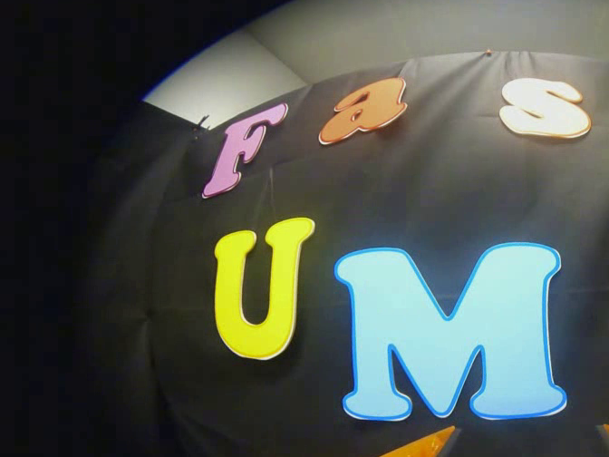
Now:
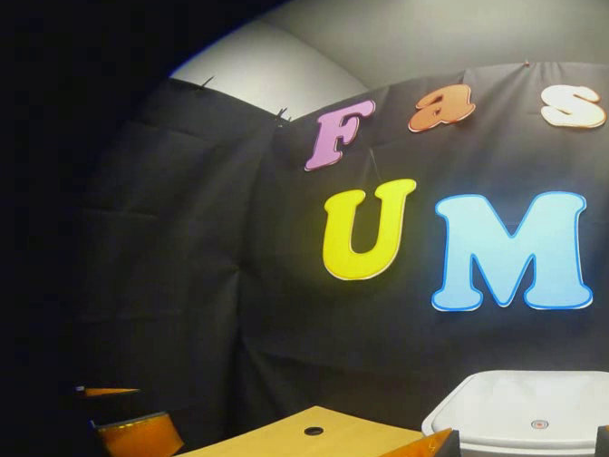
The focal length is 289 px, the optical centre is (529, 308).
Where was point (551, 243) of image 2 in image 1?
[507, 327]
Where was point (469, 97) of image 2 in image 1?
[402, 94]
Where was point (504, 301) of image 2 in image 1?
[442, 410]
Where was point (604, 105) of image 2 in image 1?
[587, 108]
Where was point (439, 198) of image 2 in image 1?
[344, 251]
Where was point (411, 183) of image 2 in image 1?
[309, 224]
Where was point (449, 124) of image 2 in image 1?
[369, 133]
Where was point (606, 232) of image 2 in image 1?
[587, 304]
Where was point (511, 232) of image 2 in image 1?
[447, 310]
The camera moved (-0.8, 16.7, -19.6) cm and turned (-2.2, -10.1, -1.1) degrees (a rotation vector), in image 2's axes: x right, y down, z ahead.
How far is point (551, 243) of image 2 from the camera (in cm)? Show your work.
Match in image 1: (507, 327)
Lens distortion: too large to triangulate
Estimated depth ≈ 59.0 cm
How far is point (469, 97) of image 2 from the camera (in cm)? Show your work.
Match in image 1: (402, 94)
Lens distortion: too large to triangulate
Estimated depth ≈ 61.6 cm
